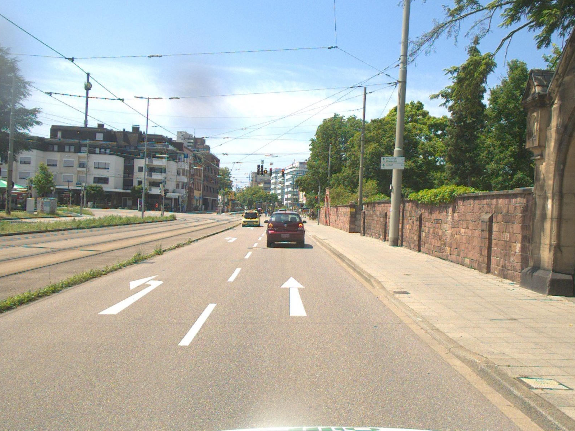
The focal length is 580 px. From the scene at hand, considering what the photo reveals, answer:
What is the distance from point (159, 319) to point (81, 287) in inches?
149

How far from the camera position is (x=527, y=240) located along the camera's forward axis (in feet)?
39.9

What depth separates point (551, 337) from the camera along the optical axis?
6953mm

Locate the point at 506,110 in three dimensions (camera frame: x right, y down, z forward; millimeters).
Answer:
(20684, -9435, 54276)

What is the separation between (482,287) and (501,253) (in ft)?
8.63

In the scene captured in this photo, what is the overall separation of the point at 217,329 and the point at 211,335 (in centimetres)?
46

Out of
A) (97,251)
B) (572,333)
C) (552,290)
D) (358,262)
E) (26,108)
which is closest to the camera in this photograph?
(572,333)

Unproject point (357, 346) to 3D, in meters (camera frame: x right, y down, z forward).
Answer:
(0.80, 1.43, 6.62)

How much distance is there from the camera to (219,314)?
8.59 m

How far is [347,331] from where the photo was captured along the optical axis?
749 centimetres

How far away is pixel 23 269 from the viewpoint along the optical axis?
13455 millimetres

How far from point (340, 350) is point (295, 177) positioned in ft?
241

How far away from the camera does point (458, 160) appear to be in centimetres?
3546

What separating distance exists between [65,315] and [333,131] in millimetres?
71536

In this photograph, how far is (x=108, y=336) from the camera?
714 cm

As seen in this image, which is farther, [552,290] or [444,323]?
[552,290]

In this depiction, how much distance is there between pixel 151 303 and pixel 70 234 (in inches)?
762

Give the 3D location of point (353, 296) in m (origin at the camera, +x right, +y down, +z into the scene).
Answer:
(1.19, 1.39, 10.41)

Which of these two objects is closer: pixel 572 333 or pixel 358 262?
pixel 572 333

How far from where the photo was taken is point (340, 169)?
76055 mm

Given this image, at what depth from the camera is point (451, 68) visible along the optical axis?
11.2m

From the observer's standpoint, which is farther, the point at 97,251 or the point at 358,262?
the point at 97,251

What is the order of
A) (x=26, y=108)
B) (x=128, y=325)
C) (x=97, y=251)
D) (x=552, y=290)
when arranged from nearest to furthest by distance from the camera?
(x=128, y=325), (x=552, y=290), (x=97, y=251), (x=26, y=108)
